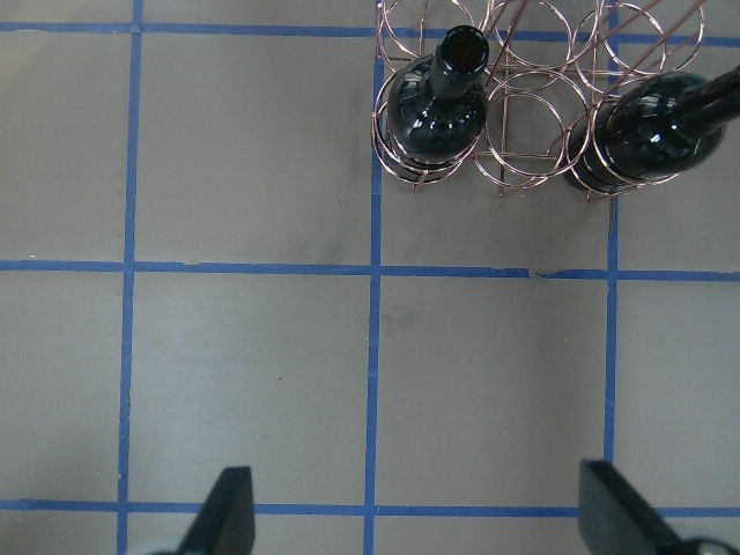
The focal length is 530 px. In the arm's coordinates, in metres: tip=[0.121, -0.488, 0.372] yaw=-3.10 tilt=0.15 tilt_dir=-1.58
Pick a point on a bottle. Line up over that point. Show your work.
Bottle: at (661, 130)
Spot straight below the gripper: (384, 358)
Error right in the image ≈ 0.187 m
Error up in the image ≈ 0.166 m
Image right, in the arm's axes = (cos(yaw), sin(yaw)) = (cos(-3.10), sin(-3.10)) = (-0.999, -0.042)
Image up, in the arm's axes = (-sin(yaw), cos(yaw)) = (0.042, -0.999)
Move = error right × image right + error up × image up = 0.187 × (-0.999, -0.042) + 0.166 × (0.042, -0.999) = (-0.180, -0.174) m
Goal = tip + move = (0.121, -0.488) + (-0.180, -0.174) = (-0.059, -0.662) m
Length of the move = √((-0.180)² + (-0.174)²) = 0.250 m
Lined up before moving (within 0.02 m)? 0.250 ≥ 0.02, so no
